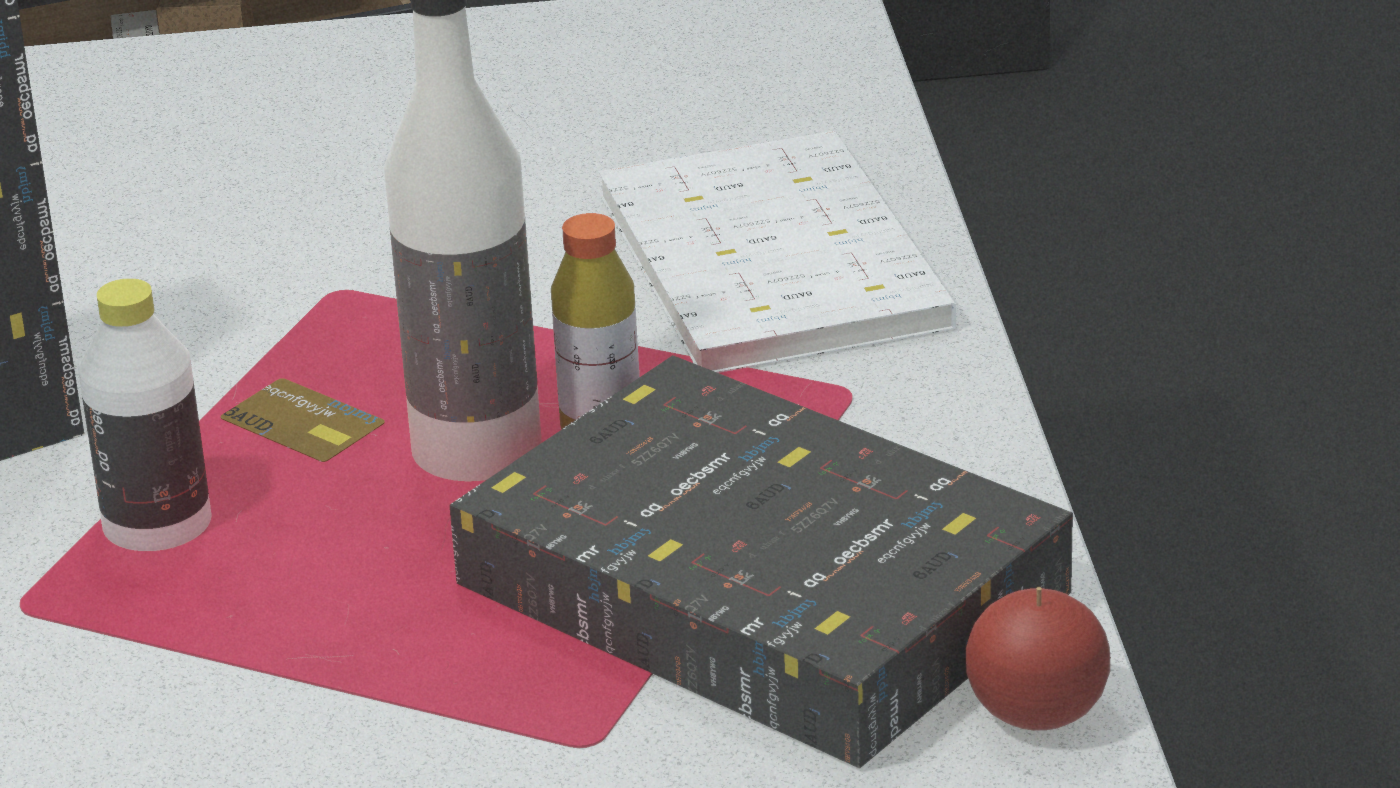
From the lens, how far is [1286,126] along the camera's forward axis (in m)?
3.77

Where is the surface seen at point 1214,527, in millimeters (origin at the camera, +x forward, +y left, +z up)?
(3148, -453, -118)

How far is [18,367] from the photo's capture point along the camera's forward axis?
2.07m

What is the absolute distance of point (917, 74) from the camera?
388.5 centimetres

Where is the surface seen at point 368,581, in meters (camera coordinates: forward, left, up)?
(1.969, 0.183, -0.103)

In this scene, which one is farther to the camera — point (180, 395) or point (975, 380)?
point (975, 380)

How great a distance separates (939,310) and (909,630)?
0.39 meters

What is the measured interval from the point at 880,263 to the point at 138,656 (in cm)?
54.8

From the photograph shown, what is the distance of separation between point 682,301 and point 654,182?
0.502 feet

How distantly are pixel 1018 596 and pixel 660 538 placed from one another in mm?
200

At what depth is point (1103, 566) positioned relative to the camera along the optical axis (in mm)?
3104

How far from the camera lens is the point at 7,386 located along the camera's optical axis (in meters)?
2.07

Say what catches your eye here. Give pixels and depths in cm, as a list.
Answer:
- book (774, 252): 222.3 cm
- bottle (592, 318): 203.3 cm

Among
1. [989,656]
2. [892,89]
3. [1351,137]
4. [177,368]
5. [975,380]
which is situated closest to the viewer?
[989,656]

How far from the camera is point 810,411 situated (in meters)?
2.00

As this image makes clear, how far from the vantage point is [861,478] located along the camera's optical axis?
6.364 feet

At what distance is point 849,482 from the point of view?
1937 millimetres

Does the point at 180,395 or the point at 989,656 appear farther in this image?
the point at 180,395
